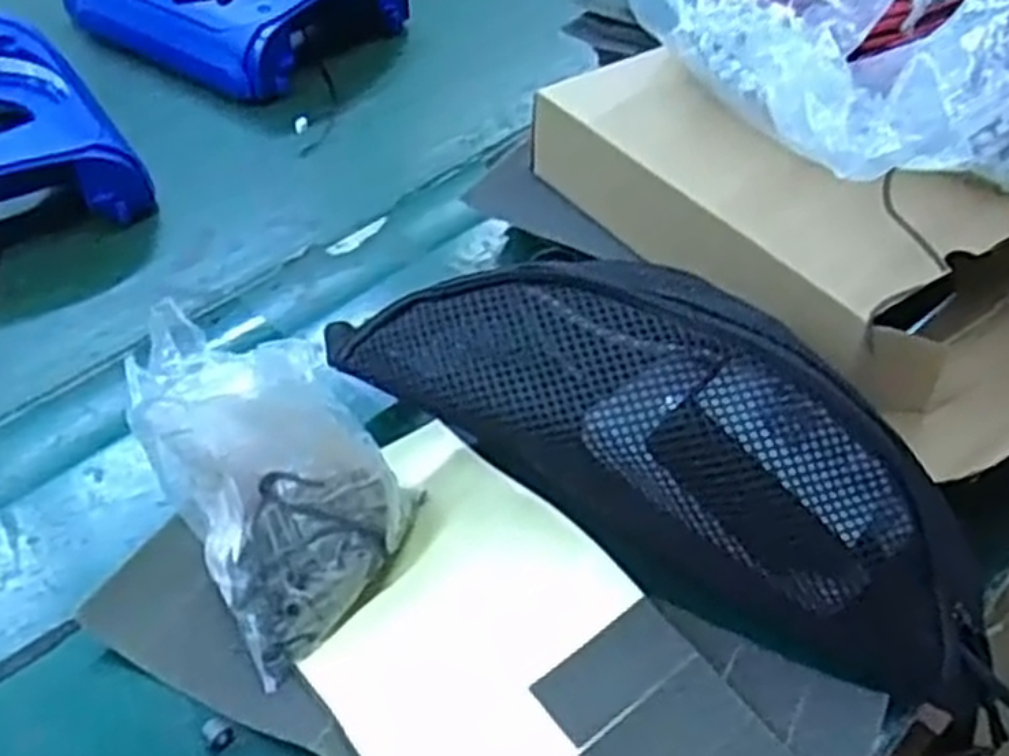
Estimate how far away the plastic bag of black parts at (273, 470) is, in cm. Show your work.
Endpoints: (161, 300), (330, 634)
Real size ≈ 15.1 cm
Apparent size = sqrt((330 - 161)^2 + (634 - 300)^2) = 374 px
Focal length ≈ 1040 px
Depth = focal length * real size / apparent size = 1040 * 15.1 / 374 = 42.0 cm
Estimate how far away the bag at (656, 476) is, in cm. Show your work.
Endpoints: (415, 291), (984, 699)
Real size ≈ 29.0 cm
Apparent size = sqrt((984 - 415)^2 + (699 - 291)^2) = 700 px
Depth = focal length * real size / apparent size = 1040 * 29.0 / 700 = 43.1 cm
